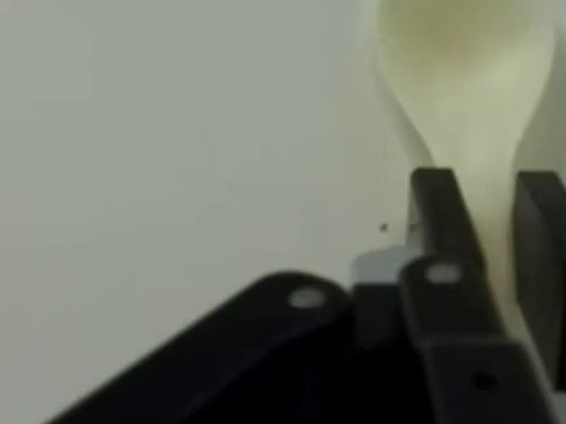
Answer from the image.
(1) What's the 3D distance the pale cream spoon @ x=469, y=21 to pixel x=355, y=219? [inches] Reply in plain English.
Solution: The segment joining the pale cream spoon @ x=469, y=21 and pixel x=355, y=219 has a length of 1.8 in.
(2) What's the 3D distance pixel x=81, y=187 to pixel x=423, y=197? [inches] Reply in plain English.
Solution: The segment joining pixel x=81, y=187 and pixel x=423, y=197 has a length of 2.8 in.
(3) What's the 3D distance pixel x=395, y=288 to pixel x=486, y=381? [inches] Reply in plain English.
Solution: The segment joining pixel x=395, y=288 and pixel x=486, y=381 has a length of 1.4 in.
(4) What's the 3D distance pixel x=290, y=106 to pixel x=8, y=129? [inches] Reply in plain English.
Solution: The segment joining pixel x=290, y=106 and pixel x=8, y=129 has a length of 2.2 in.
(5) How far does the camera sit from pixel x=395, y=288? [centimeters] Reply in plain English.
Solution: In camera coordinates, pixel x=395, y=288 has a depth of 13.2 cm.
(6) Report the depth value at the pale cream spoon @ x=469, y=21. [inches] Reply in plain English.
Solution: The camera sees the pale cream spoon @ x=469, y=21 at a depth of 7.4 in.
